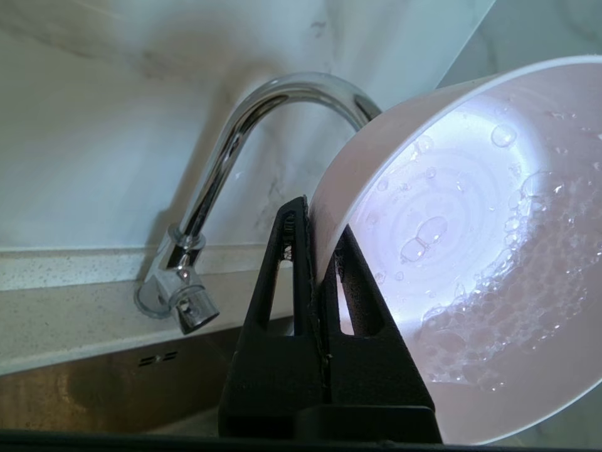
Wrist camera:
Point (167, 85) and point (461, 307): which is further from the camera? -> Point (167, 85)
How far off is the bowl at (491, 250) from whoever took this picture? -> 19.2 cm
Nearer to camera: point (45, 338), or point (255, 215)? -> Point (45, 338)
